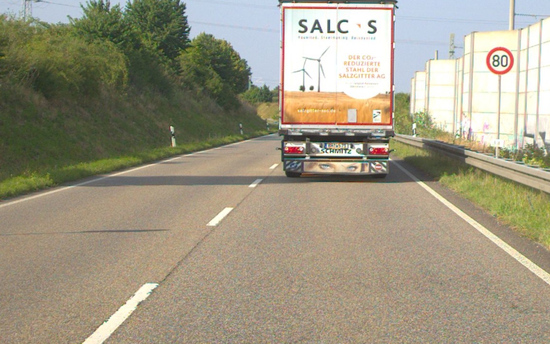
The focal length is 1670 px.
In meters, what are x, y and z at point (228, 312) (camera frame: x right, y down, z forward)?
(-0.36, 1.07, 12.96)

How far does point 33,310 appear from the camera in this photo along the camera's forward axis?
13.0 meters

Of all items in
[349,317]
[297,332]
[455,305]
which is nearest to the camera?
[297,332]

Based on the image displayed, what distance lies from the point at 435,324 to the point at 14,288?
4005 millimetres

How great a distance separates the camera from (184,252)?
18142 mm

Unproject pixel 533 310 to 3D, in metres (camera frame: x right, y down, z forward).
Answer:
(2.03, 1.08, 13.08)

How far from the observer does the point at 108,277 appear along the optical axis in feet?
50.7

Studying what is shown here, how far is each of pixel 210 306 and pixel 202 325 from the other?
120 centimetres

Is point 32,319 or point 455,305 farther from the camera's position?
point 455,305

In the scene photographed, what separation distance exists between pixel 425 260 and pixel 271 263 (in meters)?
1.65

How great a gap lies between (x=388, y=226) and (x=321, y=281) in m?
7.34

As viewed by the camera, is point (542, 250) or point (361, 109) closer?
point (542, 250)

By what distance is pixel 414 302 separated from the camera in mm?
13608

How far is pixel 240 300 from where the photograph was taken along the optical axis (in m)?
13.8

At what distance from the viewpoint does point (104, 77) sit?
246 ft

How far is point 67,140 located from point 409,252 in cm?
3724

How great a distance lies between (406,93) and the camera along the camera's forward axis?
1405 inches

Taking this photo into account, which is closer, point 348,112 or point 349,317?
point 349,317

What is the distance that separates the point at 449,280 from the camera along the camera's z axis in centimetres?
1539

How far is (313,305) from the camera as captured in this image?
1333 cm

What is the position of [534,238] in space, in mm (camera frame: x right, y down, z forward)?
(3162, 812, 20320)

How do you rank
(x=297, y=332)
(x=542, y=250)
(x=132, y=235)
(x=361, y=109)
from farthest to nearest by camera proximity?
1. (x=361, y=109)
2. (x=132, y=235)
3. (x=542, y=250)
4. (x=297, y=332)

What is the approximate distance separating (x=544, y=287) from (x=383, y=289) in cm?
148
